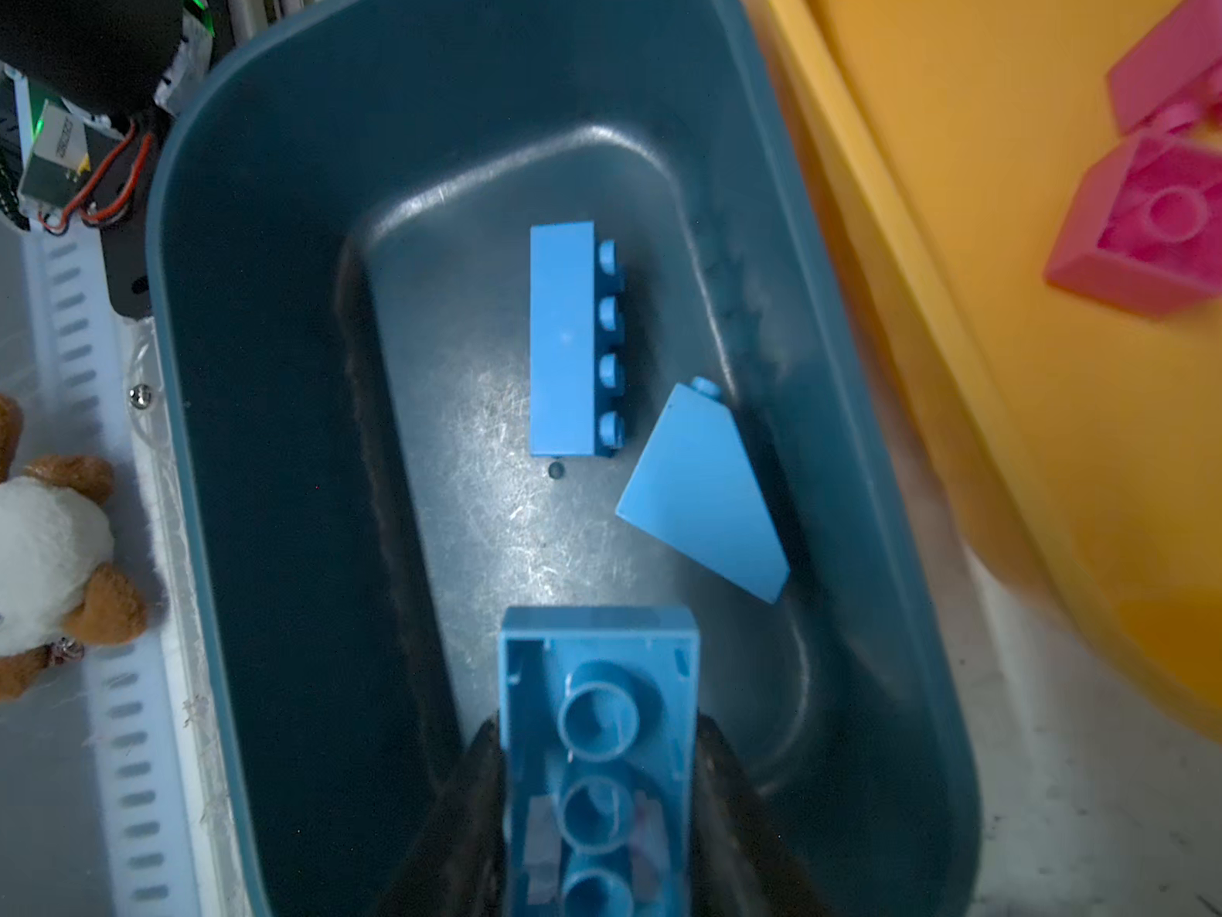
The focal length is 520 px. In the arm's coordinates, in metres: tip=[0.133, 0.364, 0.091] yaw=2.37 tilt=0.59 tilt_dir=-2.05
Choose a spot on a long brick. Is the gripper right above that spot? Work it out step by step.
Long brick: at (565, 334)
Where the gripper would land: (599, 745)
Offset right in the picture: about -0.018 m
Offset up in the picture: about 0.086 m
Picture right, in the arm's axes = (cos(yaw), sin(yaw)) = (cos(2.37), sin(2.37)) = (-0.717, 0.697)
Picture up, in the arm's axes = (-sin(yaw), cos(yaw)) = (-0.697, -0.717)
Move = offset right * picture right + offset up * picture up = -0.018 * (-0.717, 0.697) + 0.086 * (-0.697, -0.717) = (-0.047, -0.074) m
New position = tip + move = (0.133, 0.364) + (-0.047, -0.074) = (0.086, 0.290) m
Distance to move = sqrt((-0.047)^2 + (-0.074)^2) = 0.088 m
Lined up (within 0.02 m)? 0.088 >= 0.02, so no
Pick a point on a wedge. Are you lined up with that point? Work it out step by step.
Wedge: at (702, 504)
Where the gripper would land: (599, 745)
Offset right in the picture: about 0.020 m
Offset up in the picture: about 0.041 m
Picture right, in the arm's axes = (cos(yaw), sin(yaw)) = (cos(2.37), sin(2.37)) = (-0.717, 0.697)
Picture up, in the arm's axes = (-sin(yaw), cos(yaw)) = (-0.697, -0.717)
Move = offset right * picture right + offset up * picture up = 0.020 * (-0.717, 0.697) + 0.041 * (-0.697, -0.717) = (-0.043, -0.015) m
New position = tip + move = (0.133, 0.364) + (-0.043, -0.015) = (0.090, 0.349) m
Distance to move = sqrt((-0.043)^2 + (-0.015)^2) = 0.046 m
Lined up (within 0.02 m)? 0.046 >= 0.02, so no
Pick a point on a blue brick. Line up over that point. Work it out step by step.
Blue brick: at (598, 656)
Where the gripper would land: (599, 745)
Offset right in the picture: about 0.003 m
Offset up in the picture: about 0.018 m
Picture right, in the arm's axes = (cos(yaw), sin(yaw)) = (cos(2.37), sin(2.37)) = (-0.717, 0.697)
Picture up, in the arm's axes = (-sin(yaw), cos(yaw)) = (-0.697, -0.717)
Move = offset right * picture right + offset up * picture up = 0.003 * (-0.717, 0.697) + 0.018 * (-0.697, -0.717) = (-0.015, -0.011) m
New position = tip + move = (0.133, 0.364) + (-0.015, -0.011) = (0.118, 0.353) m
Distance to move = sqrt((-0.015)^2 + (-0.011)^2) = 0.019 m
Lined up already (within 0.02 m)? 0.019 < 0.02, so yes
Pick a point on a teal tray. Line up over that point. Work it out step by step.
Teal tray: at (244, 471)
Where the gripper would land: (599, 745)
Offset right in the picture: about -0.108 m
Offset up in the picture: about 0.049 m
Picture right, in the arm's axes = (cos(yaw), sin(yaw)) = (cos(2.37), sin(2.37)) = (-0.717, 0.697)
Picture up, in the arm's axes = (-sin(yaw), cos(yaw)) = (-0.697, -0.717)
Move = offset right * picture right + offset up * picture up = -0.108 * (-0.717, 0.697) + 0.049 * (-0.697, -0.717) = (0.043, -0.110) m
New position = tip + move = (0.133, 0.364) + (0.043, -0.110) = (0.176, 0.254) m
Distance to move = sqrt(0.043^2 + (-0.110)^2) = 0.118 m
Lined up already (within 0.02 m)? 0.118 >= 0.02, so no
